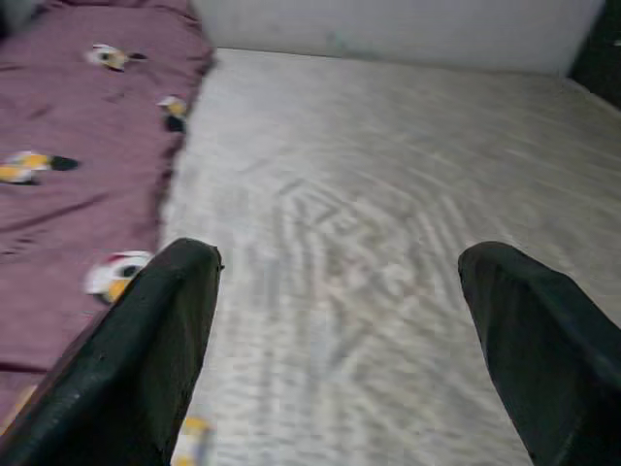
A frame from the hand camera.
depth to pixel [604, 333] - 6 centimeters
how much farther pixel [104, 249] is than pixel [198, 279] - 44 centimeters
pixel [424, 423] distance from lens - 41 centimeters
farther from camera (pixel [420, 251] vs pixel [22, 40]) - pixel [22, 40]
